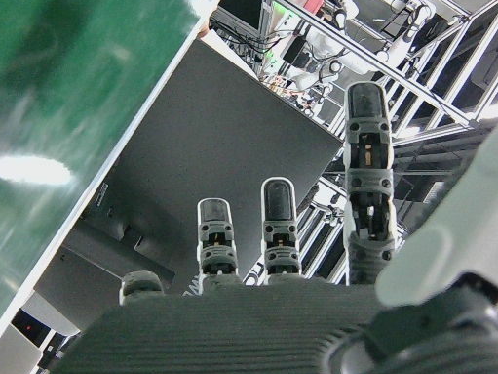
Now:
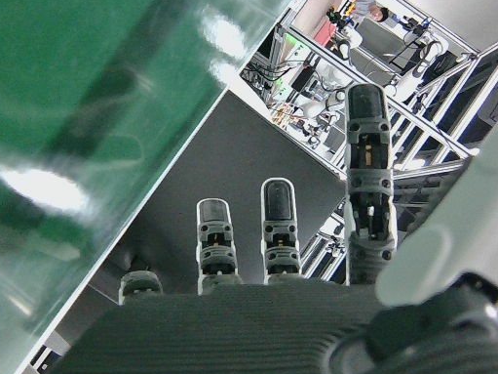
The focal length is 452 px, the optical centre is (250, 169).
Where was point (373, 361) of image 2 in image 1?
on the gripper
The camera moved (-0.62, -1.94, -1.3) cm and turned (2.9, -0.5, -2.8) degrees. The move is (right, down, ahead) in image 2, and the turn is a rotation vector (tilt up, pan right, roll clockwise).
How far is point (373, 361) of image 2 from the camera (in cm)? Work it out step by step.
Match in image 1: it moves with the camera, so can't triangulate
Estimated depth ≈ 7.0 cm
